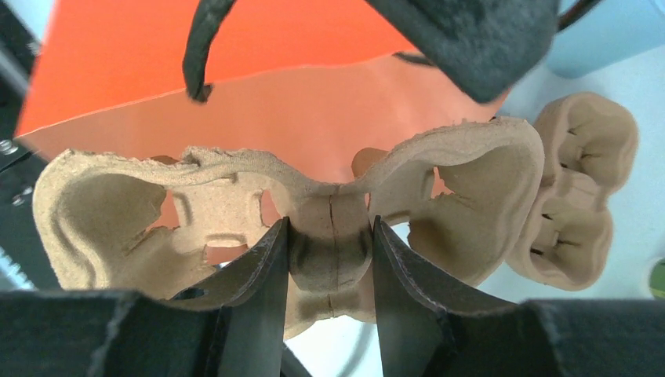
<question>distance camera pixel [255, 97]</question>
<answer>0.376 m.</answer>
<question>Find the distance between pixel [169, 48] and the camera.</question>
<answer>0.358 m.</answer>
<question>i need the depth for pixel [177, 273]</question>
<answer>0.159 m.</answer>
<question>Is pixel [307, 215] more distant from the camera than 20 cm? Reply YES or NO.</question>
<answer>NO.</answer>
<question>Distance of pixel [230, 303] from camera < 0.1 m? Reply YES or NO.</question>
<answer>YES.</answer>
